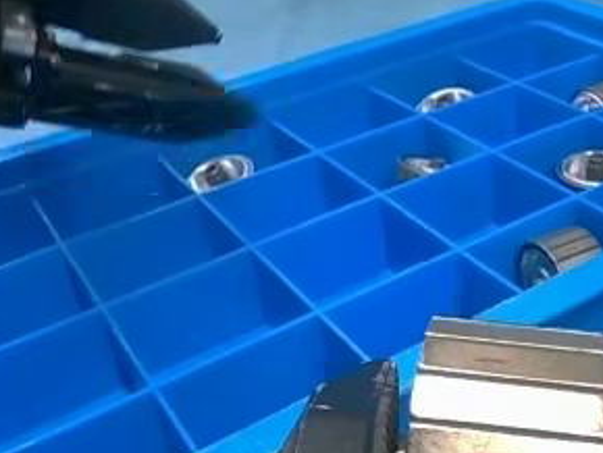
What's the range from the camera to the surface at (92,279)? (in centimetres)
34.9
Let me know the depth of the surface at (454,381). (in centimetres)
8.8
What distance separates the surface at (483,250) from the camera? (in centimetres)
30.7
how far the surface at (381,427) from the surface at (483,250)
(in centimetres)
23.7
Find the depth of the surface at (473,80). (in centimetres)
46.3
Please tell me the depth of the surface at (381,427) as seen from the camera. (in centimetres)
7.8
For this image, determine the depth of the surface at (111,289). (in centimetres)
35.4
